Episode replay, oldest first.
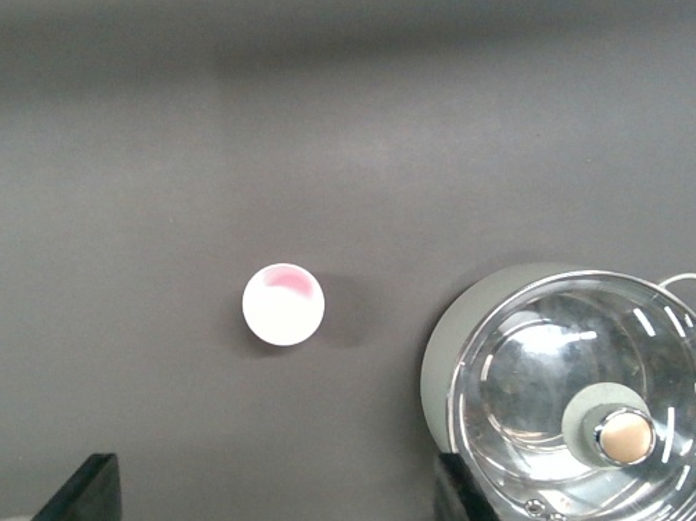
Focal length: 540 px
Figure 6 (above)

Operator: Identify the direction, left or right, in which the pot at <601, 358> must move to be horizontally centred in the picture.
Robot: left
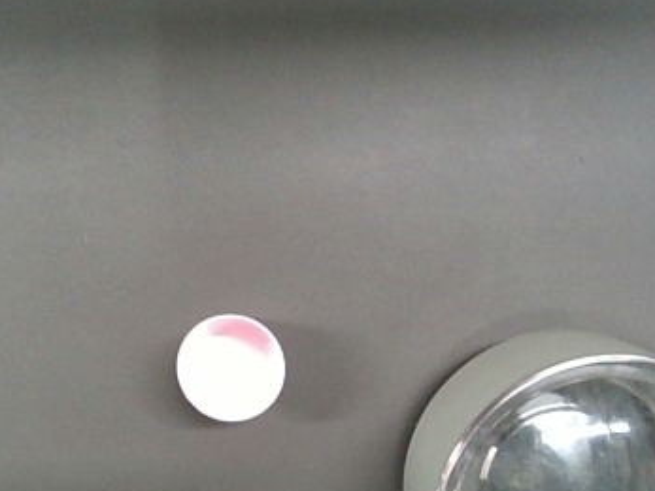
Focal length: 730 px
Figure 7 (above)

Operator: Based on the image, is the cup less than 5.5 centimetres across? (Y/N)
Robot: N
